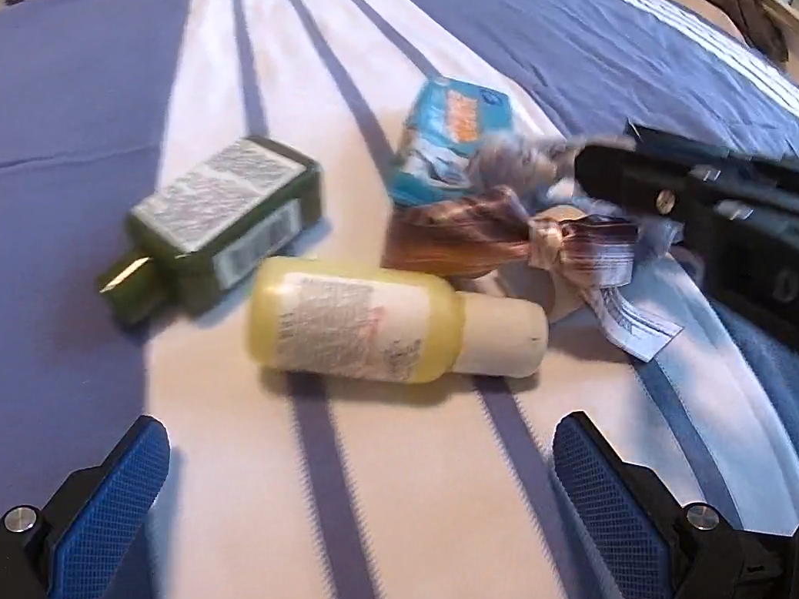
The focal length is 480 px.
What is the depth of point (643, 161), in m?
0.113
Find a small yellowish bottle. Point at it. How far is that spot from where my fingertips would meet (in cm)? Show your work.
Where the fingertips would meet: at (364, 410), depth ≈ 13.1 cm
Small yellowish bottle: at (344, 319), depth ≈ 11.5 cm
Ahead = object depth - fingertip depth = 11.5 - 13.1 = -1.6 cm
Right of the fingertips ≈ -0.5 cm
Down from the fingertips ≈ -2.7 cm
Straight-line distance = √(ahead² + right² + down²) = √((-1.6)² + (-0.5)² + (-2.7)²) = 3.2 cm
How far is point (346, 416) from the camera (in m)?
0.126
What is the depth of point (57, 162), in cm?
20.2
